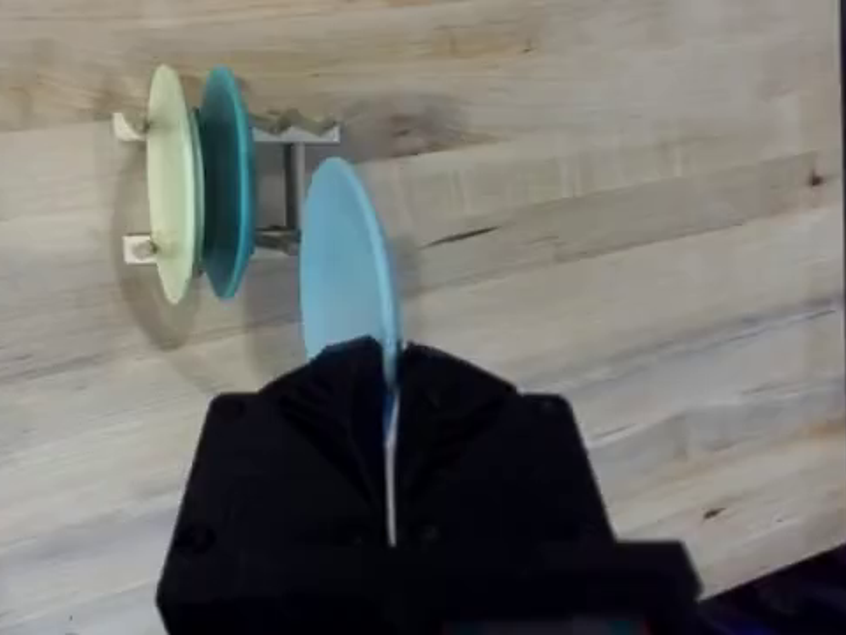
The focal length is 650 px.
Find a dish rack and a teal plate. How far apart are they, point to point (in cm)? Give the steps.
Dish rack: pixel (284, 179), depth ~ 39.5 cm
Teal plate: pixel (230, 179), depth ~ 28.5 cm
Offset in the image plane ~ 2.3 cm
Depth offset = 39.5 - 28.5 = 11.0 cm
Total distance = sqrt(offset in the image plane**2 + depth offset**2) = sqrt(2.3**2 + 11.0**2) = 11.2 cm
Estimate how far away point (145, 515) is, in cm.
40.0
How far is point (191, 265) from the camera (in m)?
0.28
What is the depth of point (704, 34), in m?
0.47
